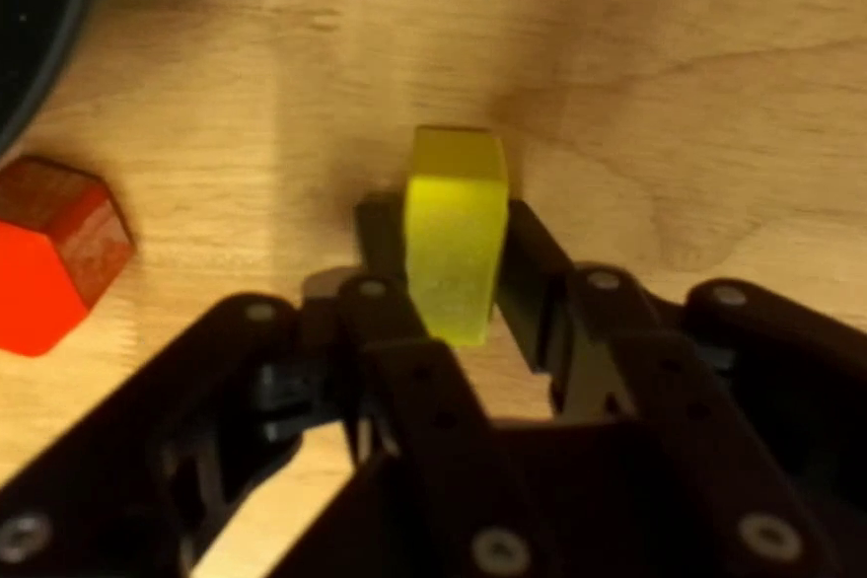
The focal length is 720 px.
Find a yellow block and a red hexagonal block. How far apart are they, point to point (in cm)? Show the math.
Yellow block: at (457, 232), depth ≈ 14.5 cm
Red hexagonal block: at (5, 281), depth ≈ 16.3 cm
Difference across the image ≈ 10.0 cm
Depth difference = 16.3 - 14.5 = 1.8 cm
Distance = sqrt(difference across the image^2 + depth difference^2) = sqrt(10.0^2 + 1.8^2) = 10.2 cm
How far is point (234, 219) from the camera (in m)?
0.186
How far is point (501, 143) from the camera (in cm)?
16.6
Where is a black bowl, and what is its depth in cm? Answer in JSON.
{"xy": [79, 15], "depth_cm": 10.7}
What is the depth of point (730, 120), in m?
0.158
